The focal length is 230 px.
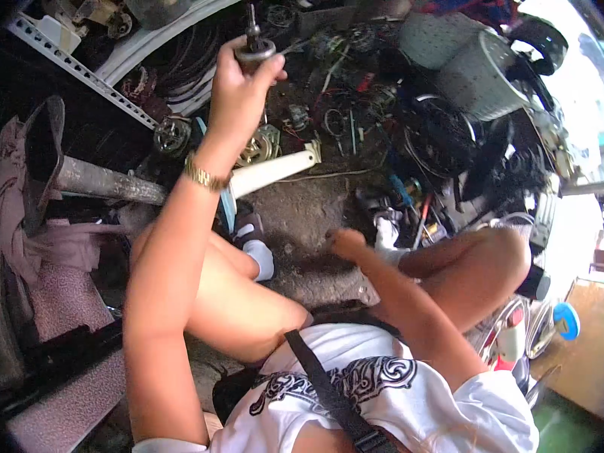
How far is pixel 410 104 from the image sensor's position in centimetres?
64.9

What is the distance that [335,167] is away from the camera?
73.0 cm

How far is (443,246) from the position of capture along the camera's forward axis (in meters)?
0.415

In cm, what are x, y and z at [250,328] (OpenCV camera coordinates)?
(-8.5, 16.6, 34.8)

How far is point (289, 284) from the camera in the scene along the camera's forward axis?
72.7 cm

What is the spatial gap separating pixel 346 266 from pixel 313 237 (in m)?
0.143

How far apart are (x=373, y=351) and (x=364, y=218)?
46.9 centimetres

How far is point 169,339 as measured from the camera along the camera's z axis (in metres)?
0.196

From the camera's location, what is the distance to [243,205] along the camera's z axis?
2.280 ft

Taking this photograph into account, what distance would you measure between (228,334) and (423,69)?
95.9 cm

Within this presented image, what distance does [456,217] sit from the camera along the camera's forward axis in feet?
2.350

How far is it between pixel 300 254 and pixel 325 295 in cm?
15.6

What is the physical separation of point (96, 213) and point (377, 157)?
94.7 cm

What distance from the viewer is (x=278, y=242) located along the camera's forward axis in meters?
0.733

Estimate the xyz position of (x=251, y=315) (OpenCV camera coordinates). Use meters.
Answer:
(-0.083, 0.147, 0.360)

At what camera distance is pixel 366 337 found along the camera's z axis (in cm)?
33.5

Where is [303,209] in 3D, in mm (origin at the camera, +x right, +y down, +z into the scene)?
(4, -51, 729)
